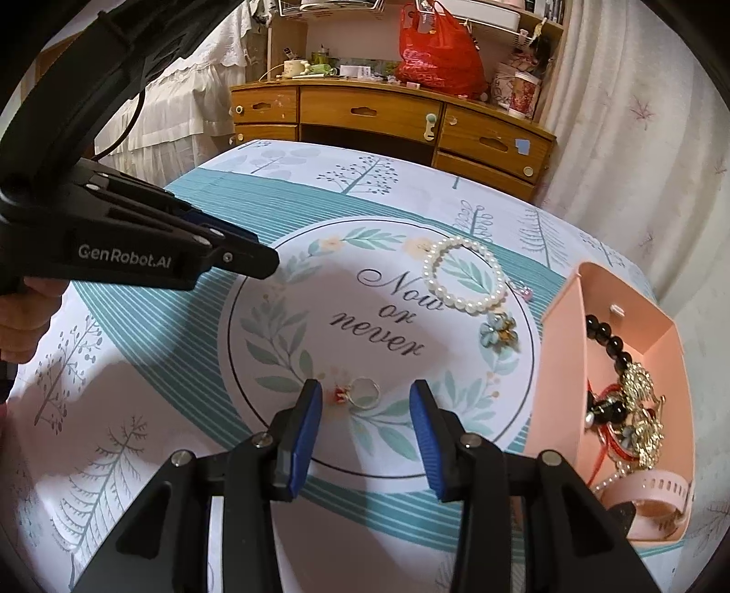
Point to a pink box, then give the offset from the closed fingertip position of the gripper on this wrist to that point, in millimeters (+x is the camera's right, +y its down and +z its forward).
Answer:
[561,379], offset (99, -3, -14)

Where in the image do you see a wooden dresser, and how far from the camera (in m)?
(388, 119), 0.730 m

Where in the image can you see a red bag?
[438,50]

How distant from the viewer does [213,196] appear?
0.25 meters

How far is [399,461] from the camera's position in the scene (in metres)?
0.11

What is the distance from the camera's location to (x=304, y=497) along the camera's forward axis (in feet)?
0.33

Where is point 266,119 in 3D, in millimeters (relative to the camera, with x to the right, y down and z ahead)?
(-387, -752, 839)

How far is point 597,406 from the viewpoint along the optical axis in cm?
11.2

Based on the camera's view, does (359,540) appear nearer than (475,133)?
Yes

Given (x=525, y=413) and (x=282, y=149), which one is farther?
(x=282, y=149)

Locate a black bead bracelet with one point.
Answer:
(609, 340)

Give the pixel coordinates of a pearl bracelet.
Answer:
[464,276]

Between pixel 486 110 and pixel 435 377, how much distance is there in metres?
0.84

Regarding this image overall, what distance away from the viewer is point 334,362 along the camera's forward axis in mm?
145

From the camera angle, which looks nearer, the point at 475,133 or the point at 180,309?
the point at 180,309

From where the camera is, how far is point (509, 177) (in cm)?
72.0

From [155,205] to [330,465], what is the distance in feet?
0.54

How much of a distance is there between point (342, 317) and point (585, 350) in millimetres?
135

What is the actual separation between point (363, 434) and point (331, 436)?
0.048ft

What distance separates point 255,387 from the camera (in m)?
0.13

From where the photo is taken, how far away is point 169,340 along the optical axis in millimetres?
141

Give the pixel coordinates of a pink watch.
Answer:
(657,495)

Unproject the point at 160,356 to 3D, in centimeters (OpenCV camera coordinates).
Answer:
(-12.4, 2.6, 13.3)
